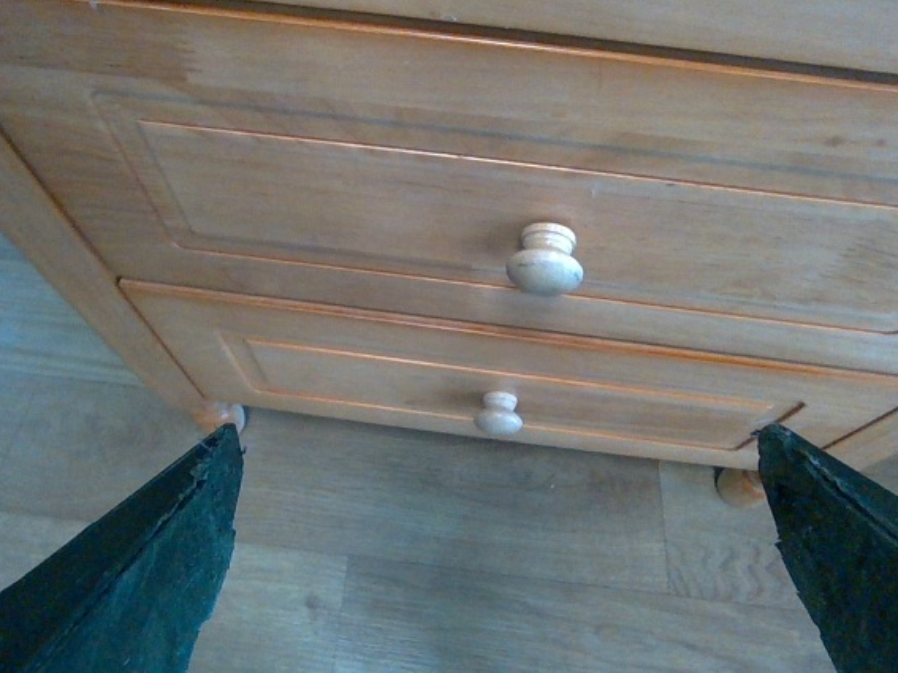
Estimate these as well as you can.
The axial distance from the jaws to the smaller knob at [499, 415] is 0.182 m.
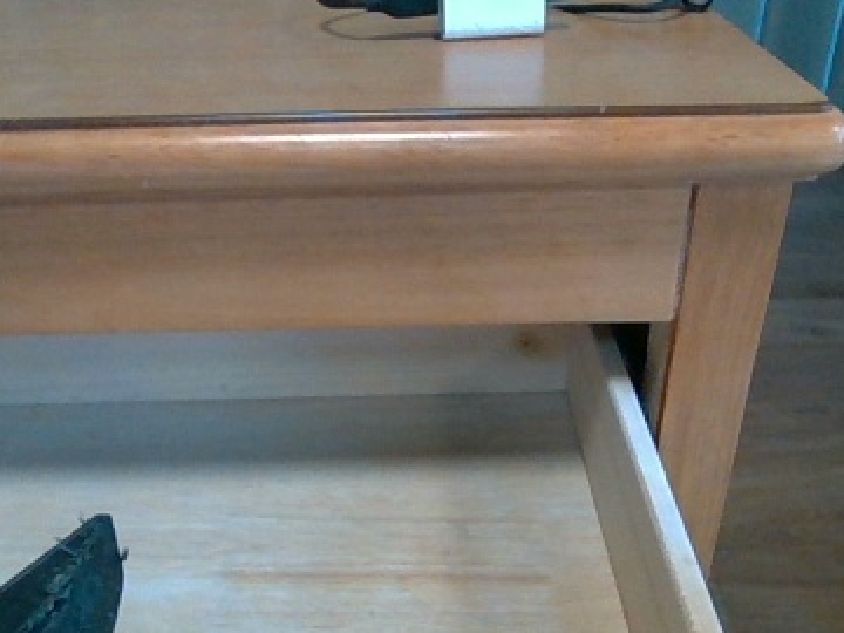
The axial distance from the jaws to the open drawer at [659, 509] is 0.185 m.
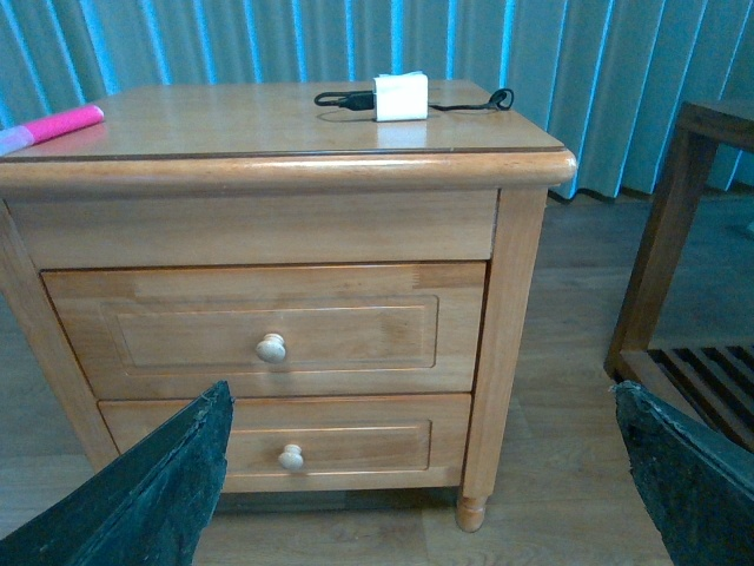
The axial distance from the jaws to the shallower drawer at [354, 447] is 0.277 m.
